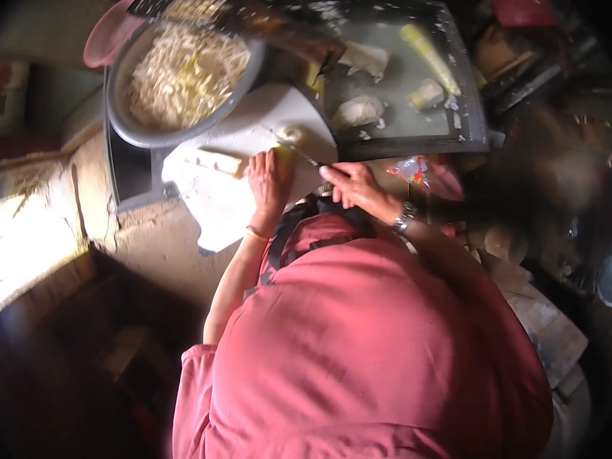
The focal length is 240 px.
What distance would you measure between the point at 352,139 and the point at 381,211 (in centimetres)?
25.7

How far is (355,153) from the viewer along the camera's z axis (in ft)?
1.730

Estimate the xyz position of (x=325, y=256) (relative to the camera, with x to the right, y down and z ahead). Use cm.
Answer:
(2.2, 3.1, 26.5)

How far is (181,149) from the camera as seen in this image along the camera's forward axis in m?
0.493

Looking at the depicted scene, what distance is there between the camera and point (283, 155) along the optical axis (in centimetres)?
44.7

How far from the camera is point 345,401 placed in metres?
0.125

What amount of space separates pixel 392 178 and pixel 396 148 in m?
0.762

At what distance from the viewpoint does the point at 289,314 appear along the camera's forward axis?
19.9 centimetres

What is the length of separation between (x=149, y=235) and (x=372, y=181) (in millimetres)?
1514

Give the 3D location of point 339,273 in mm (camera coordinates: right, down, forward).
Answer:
(34, 43, 229)

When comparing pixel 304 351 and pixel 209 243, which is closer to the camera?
pixel 304 351

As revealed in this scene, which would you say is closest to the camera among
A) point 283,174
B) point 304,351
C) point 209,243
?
point 304,351

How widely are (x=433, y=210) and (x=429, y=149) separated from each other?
924mm

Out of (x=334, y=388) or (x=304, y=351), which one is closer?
(x=334, y=388)

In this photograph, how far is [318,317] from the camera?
0.186m

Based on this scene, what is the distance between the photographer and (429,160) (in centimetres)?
94.0

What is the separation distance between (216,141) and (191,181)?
0.110 meters

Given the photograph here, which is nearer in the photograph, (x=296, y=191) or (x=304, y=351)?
(x=304, y=351)

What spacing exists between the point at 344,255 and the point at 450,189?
0.937 meters

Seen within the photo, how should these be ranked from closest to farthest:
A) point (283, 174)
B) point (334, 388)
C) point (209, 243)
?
point (334, 388) → point (283, 174) → point (209, 243)

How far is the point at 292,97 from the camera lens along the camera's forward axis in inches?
18.29

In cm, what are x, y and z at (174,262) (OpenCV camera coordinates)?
(-87.8, 22.0, 138.7)

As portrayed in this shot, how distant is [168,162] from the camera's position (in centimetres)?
49.4
